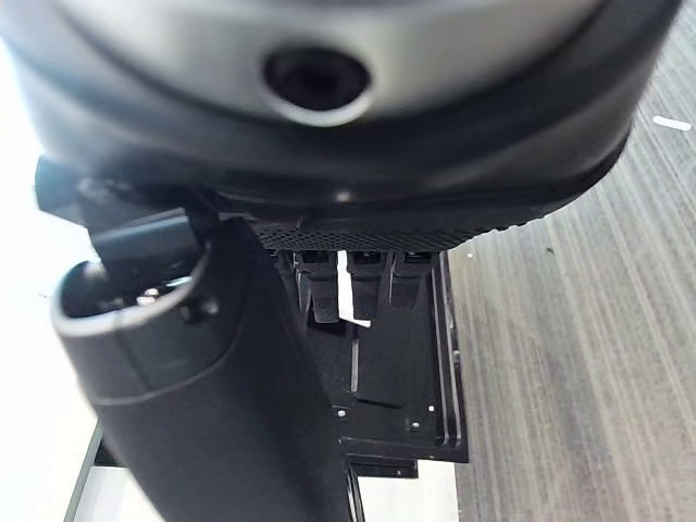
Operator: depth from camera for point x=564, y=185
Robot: Around 6.2 centimeters.
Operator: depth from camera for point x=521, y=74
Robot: Around 4.3 centimeters.
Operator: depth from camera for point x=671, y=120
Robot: Around 63.9 centimeters.
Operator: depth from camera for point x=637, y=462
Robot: Around 55.9 centimeters.
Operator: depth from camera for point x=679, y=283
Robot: Around 57.2 centimeters.
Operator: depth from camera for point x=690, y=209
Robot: Around 58.5 centimeters.
